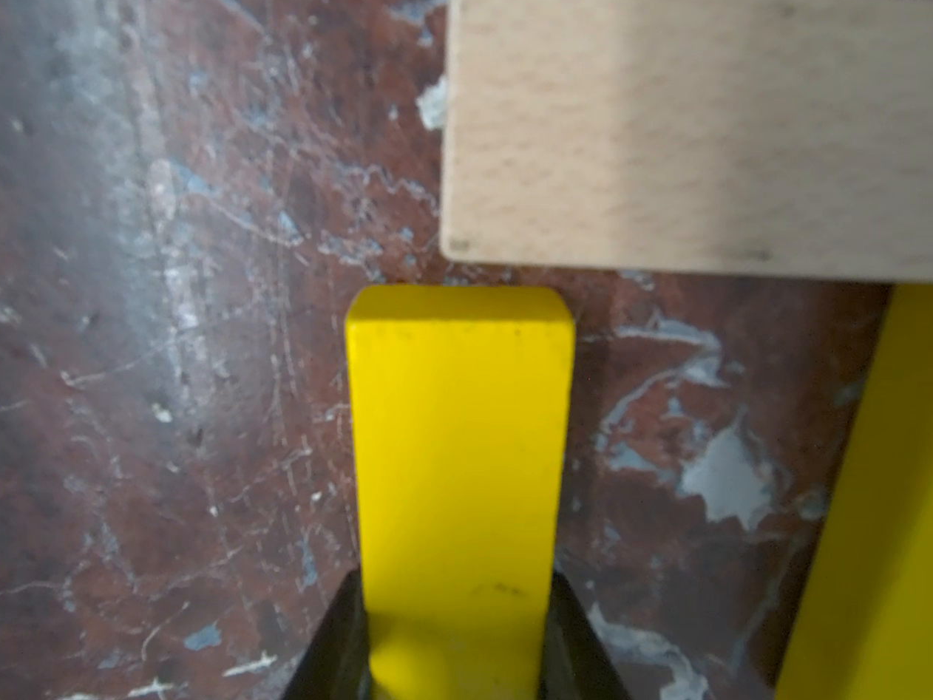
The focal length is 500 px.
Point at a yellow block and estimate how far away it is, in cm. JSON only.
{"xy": [459, 358], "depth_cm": 6.3}
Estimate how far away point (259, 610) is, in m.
0.099
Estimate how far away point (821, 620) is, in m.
0.091
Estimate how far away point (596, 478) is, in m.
0.089
